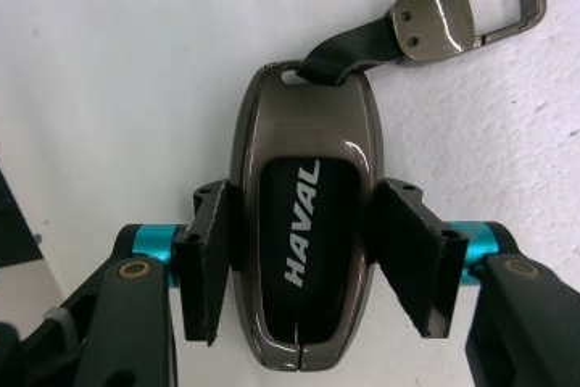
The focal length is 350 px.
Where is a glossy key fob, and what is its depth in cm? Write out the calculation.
Location: (306, 152)
Endpoints: (234, 216), (360, 216)
Apparent span = 360 - 234 = 126 px
Actual span ≈ 3.3 cm
Depth = focal length · actual span / apparent span = 350 · 3.3 / 126 = 9.2 cm
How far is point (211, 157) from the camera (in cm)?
13.0
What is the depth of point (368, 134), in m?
0.085
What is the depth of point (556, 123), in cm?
11.4
